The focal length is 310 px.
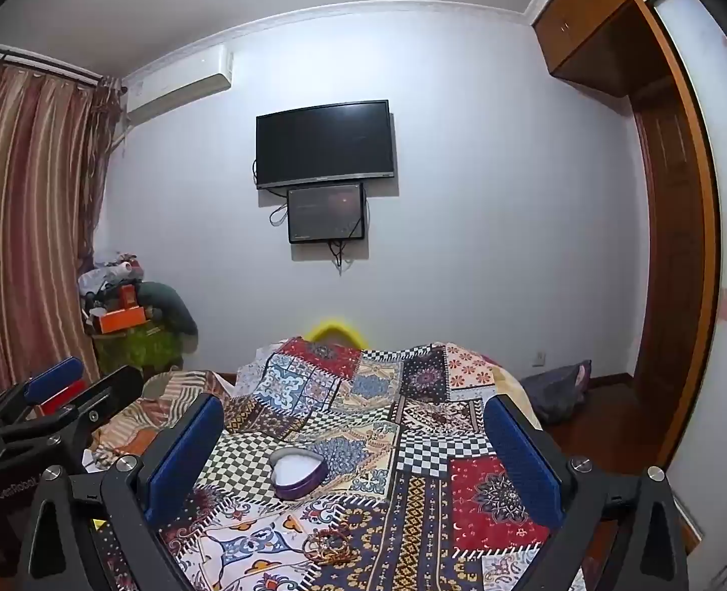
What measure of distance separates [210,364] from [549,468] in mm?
2065

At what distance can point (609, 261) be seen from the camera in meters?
1.488

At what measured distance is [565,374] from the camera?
1403 mm

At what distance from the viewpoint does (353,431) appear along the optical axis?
0.588 metres

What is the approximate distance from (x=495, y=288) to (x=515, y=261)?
0.629 feet

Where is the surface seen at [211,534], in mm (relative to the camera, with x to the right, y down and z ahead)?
(-208, 329, 294)

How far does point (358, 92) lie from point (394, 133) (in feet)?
1.076

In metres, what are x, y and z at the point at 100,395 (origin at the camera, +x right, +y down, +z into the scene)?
(-0.229, 0.085, 0.187)

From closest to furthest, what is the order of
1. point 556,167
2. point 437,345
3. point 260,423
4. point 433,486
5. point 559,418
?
point 433,486
point 260,423
point 437,345
point 559,418
point 556,167

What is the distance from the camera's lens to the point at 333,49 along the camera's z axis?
4.641 feet

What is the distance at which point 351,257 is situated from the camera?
5.339ft

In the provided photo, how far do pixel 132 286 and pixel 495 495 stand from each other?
1786 millimetres

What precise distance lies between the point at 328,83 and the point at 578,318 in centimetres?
202.0

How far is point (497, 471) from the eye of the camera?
40.4 centimetres

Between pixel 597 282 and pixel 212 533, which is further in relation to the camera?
pixel 597 282

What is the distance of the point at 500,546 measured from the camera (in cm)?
25.0

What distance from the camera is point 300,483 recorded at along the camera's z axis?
0.406m

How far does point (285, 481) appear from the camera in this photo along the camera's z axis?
0.407 m

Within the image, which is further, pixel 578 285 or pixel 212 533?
pixel 578 285

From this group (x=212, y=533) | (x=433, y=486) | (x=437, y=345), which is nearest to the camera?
(x=212, y=533)

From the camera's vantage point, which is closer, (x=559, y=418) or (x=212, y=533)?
(x=212, y=533)

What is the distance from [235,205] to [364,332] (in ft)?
3.393

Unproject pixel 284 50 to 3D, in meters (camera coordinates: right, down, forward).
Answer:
(-0.459, -1.522, 1.431)
